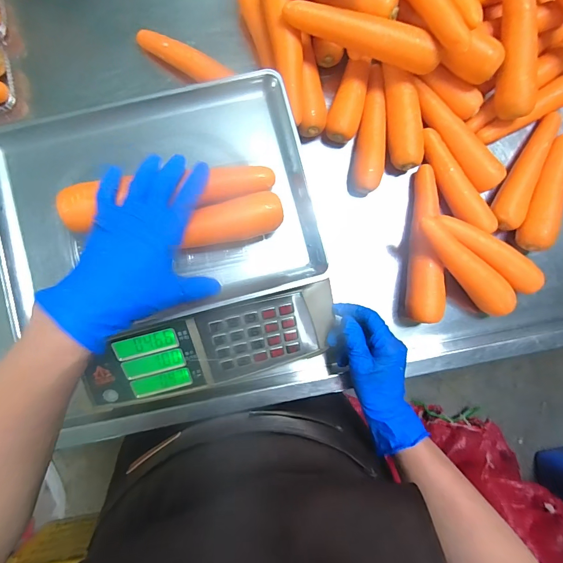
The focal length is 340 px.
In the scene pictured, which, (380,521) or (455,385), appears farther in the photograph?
(455,385)

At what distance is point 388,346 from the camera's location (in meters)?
0.398

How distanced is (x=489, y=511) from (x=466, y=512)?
0.084ft

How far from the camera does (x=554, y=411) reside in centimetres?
142.7

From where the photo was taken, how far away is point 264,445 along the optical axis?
1.136ft

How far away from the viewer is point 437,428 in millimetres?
1275

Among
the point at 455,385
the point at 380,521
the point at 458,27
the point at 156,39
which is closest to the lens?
the point at 380,521

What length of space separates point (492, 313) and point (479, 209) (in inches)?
5.62

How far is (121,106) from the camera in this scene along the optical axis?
0.382m

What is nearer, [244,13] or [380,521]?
[380,521]

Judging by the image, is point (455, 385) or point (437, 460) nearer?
point (437, 460)

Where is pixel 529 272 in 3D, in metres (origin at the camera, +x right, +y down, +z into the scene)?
(0.328, -0.013, 0.480)

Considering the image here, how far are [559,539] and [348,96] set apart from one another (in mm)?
1542

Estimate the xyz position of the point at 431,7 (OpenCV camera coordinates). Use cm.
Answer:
(18.9, -34.6, 43.5)

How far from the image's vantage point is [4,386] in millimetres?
222

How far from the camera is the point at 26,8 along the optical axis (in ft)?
1.721

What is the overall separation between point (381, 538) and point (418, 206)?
1.316 feet

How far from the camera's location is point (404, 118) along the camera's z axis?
483mm

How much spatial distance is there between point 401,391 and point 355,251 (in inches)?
10.35

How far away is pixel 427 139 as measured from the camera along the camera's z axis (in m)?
0.496

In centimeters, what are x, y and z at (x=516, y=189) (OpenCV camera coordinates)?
(33.0, -13.0, 50.3)

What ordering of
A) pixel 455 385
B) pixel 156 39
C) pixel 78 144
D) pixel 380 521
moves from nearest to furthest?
1. pixel 380 521
2. pixel 78 144
3. pixel 156 39
4. pixel 455 385

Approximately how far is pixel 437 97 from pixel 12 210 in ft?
1.865
